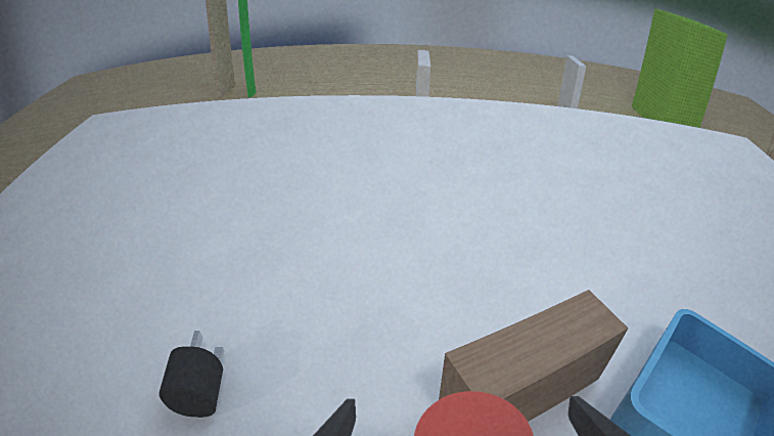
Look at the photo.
Viewed through the wrist-mounted camera, the spot at (668,400) is displaced vertically from the gripper's boresight by 3 in down.
Viewed through the wrist-mounted camera, the tray near (708,405) is displaced vertically from the gripper's boresight by 3 in down.
The off-center distance of the block near (538,356) from the gripper centerline is 2 in right.
Along the gripper's pointing direction, the block near (538,356) lies ahead of the fingertips by 4 in.
Along the gripper's pointing direction, the tray near (708,405) lies ahead of the fingertips by 5 in.
Relative to my fingers, the spot at (288,238) is on my left.
